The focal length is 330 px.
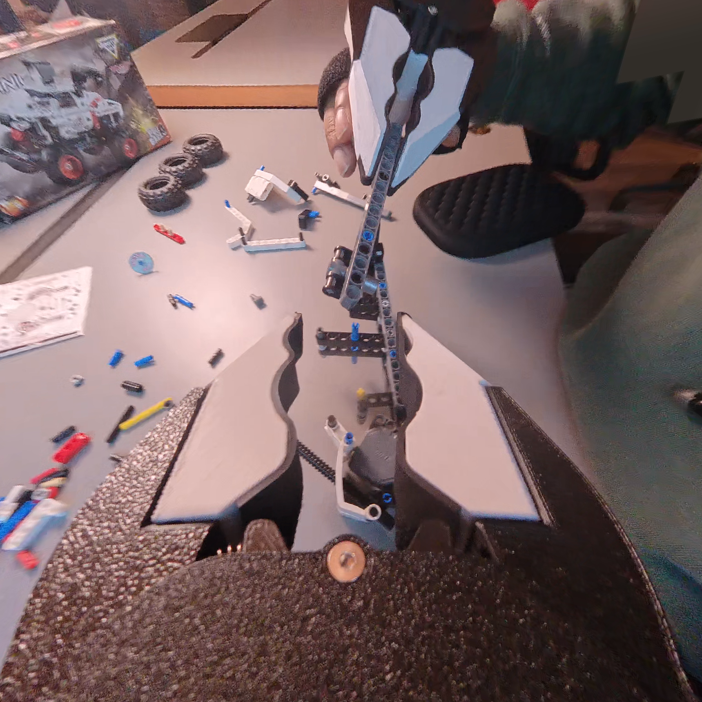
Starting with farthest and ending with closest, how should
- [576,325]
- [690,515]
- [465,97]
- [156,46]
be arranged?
[156,46]
[576,325]
[465,97]
[690,515]

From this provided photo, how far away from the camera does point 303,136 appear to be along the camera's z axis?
0.533 metres

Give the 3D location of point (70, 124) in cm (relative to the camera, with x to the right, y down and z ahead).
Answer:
(-36.7, -29.6, 44.0)

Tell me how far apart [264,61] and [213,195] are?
406 mm

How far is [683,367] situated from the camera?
0.558ft

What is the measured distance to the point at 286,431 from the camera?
8.0 centimetres

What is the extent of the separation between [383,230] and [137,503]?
1.212 feet

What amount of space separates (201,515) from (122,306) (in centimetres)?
35.2

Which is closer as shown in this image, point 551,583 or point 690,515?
point 551,583

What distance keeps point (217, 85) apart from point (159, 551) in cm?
76.0

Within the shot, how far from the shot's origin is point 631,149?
1729mm

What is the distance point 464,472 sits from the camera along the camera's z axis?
0.231 ft

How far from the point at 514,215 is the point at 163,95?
26.22 inches

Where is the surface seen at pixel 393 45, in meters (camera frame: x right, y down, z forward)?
(0.024, -0.168, 0.183)

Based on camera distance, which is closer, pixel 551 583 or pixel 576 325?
pixel 551 583

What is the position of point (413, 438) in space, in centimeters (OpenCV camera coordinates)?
(1.5, 2.1, 7.8)

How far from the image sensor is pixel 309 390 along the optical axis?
27.1 cm

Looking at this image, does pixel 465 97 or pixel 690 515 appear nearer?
pixel 690 515

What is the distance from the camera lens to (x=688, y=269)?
0.177 meters

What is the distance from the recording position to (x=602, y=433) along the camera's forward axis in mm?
209

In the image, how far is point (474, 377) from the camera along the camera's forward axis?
0.098 m

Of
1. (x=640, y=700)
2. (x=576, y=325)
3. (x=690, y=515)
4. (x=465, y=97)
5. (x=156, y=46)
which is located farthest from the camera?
(x=156, y=46)

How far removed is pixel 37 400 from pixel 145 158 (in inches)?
16.74
